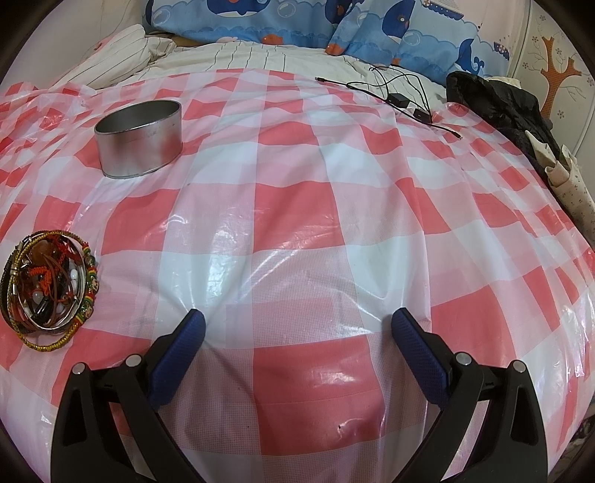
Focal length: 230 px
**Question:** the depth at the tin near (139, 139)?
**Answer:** 147 millimetres

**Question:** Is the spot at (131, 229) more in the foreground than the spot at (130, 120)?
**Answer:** Yes

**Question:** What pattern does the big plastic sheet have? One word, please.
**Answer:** Checked

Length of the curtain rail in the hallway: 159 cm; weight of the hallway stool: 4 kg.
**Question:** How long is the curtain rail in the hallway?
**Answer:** The curtain rail in the hallway is 159 cm long.

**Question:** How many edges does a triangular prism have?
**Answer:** Nine edges

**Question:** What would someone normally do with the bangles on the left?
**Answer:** Wear them on the wrist

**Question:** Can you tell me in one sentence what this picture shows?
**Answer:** A gripper's two dark fingers reach over a red-and-white checked plastic sheet with a round metal tin, a bundle of bangles and some black cables on it, and blue whale-print fabric behind.

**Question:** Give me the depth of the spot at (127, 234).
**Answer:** 120 millimetres

